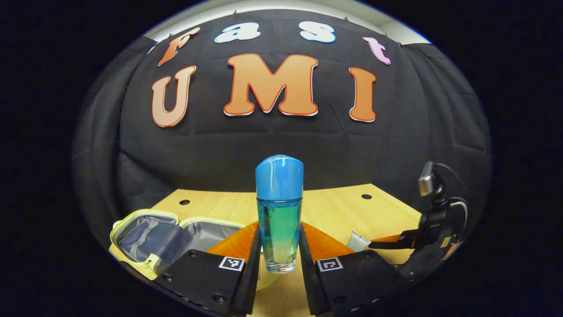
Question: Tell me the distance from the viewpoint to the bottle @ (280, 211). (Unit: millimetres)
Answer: 108 mm

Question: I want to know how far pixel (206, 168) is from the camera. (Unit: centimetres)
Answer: 62 cm

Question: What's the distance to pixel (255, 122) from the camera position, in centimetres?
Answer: 56 cm

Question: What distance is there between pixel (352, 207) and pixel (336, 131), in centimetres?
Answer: 39 cm

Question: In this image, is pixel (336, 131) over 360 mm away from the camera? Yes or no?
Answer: Yes

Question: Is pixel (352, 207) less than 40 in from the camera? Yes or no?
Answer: Yes

